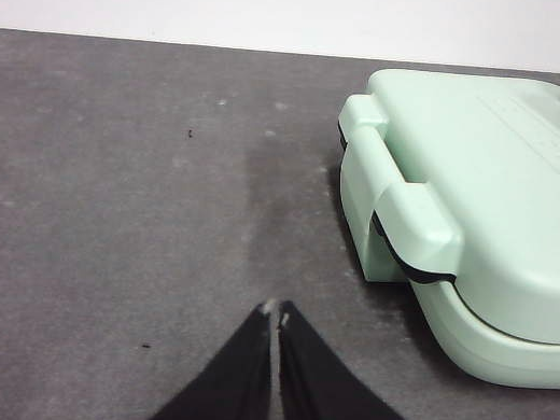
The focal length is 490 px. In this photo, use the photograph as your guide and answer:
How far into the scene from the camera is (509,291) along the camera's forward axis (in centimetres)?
19.9

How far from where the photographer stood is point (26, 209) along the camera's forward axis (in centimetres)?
33.3

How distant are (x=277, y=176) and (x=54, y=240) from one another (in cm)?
17.6

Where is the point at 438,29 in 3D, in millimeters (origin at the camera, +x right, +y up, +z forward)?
(225, 256, 693)

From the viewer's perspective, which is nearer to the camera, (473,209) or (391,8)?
(473,209)

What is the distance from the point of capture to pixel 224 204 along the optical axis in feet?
1.192

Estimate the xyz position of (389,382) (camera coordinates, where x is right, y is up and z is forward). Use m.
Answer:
(0.055, -0.087, 0.249)

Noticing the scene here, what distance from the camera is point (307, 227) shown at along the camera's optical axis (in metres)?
0.350

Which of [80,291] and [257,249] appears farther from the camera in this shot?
[257,249]

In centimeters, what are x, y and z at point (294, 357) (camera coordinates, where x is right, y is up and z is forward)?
(0.3, -2.7, 9.1)

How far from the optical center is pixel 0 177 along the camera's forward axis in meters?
0.361

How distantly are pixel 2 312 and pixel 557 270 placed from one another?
0.266 m

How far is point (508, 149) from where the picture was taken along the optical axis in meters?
0.283

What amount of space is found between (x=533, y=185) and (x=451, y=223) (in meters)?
0.057

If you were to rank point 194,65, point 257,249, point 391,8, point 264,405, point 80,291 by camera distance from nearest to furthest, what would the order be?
point 264,405, point 80,291, point 257,249, point 194,65, point 391,8

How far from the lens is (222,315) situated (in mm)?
274

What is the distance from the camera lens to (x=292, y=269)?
1.020 ft

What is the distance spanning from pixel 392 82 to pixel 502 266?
200 millimetres

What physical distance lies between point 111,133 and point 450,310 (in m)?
0.332

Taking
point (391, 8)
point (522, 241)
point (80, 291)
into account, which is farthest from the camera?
point (391, 8)

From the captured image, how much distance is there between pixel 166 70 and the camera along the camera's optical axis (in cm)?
58.1

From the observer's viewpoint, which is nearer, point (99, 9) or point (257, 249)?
point (257, 249)

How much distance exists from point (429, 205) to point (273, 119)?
0.936 ft
